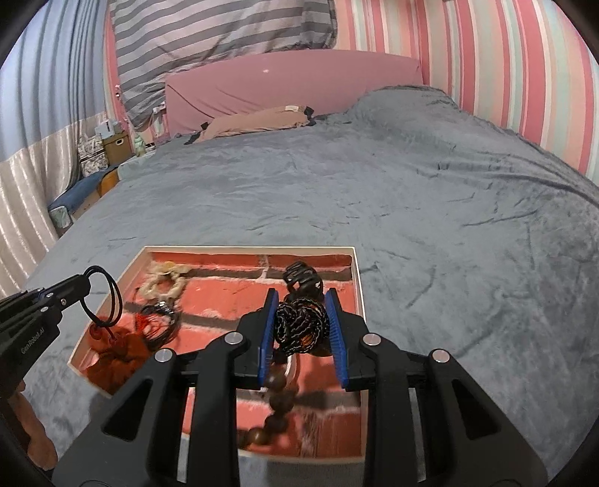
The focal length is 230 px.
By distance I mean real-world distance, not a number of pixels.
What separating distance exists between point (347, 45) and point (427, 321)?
191.0 centimetres

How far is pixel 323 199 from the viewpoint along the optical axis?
470mm

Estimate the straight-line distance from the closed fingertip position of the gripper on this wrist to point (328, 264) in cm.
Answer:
17.9

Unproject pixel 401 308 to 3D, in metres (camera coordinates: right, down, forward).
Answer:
(0.119, 0.082, 0.245)

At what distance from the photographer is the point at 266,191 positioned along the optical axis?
52.0 centimetres

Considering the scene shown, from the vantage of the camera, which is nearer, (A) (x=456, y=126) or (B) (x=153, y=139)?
(A) (x=456, y=126)

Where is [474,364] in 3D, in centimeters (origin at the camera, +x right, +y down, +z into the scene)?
(18.2, 13.1, 16.1)

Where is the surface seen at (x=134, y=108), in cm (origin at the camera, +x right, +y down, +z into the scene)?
(-138.2, -108.5, 134.2)

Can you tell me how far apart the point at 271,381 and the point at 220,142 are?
3.777 feet

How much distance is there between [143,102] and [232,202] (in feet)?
5.74

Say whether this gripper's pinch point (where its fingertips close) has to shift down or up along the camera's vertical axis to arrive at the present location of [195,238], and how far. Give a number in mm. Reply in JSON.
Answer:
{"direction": "up", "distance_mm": 36}

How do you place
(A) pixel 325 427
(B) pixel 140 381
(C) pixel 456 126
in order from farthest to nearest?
1. (C) pixel 456 126
2. (A) pixel 325 427
3. (B) pixel 140 381

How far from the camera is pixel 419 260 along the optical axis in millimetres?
304

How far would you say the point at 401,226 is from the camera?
374mm

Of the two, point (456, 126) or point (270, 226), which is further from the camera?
point (456, 126)

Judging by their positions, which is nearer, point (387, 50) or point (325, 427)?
point (325, 427)

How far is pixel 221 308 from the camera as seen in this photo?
262mm

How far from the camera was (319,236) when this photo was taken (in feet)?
1.21

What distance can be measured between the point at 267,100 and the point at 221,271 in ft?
4.92

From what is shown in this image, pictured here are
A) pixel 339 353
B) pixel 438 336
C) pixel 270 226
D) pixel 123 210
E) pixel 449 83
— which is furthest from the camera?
pixel 449 83

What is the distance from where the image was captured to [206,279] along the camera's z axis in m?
0.30

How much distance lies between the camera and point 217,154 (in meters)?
0.86

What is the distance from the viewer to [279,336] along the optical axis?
102mm

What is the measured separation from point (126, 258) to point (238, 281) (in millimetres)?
260

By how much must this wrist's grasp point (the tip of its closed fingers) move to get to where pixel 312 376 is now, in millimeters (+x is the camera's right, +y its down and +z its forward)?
(11, 93, 60)

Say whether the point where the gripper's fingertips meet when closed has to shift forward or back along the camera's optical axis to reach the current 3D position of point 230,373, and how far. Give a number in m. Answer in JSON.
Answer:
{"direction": "back", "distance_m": 0.069}

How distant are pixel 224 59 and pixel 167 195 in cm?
140.5
